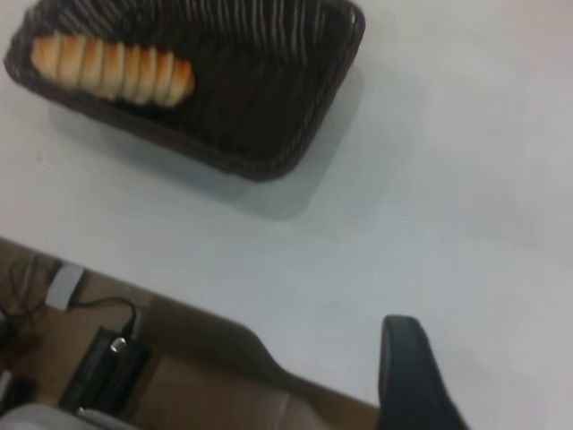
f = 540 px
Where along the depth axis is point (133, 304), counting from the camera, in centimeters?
142.5 centimeters.
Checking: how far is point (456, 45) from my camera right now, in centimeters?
57.2 centimeters.
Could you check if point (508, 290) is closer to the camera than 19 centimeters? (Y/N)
N.
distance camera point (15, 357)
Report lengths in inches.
55.7 inches.
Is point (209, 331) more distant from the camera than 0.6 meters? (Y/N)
Y.
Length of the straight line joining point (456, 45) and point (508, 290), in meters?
0.263 meters.
